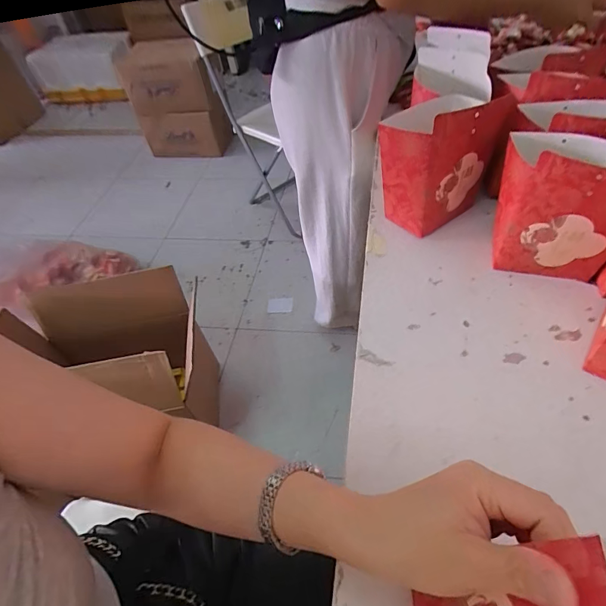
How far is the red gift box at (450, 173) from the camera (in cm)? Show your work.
Endpoints: (434, 98), (434, 232)
Actual size ~ 16.3 cm
Size in pixels = 232 - 98 = 134 px
Focal length ~ 390 px
Depth = focal length * actual size / size in pixels = 390 * 16.3 / 134 = 47.4 cm
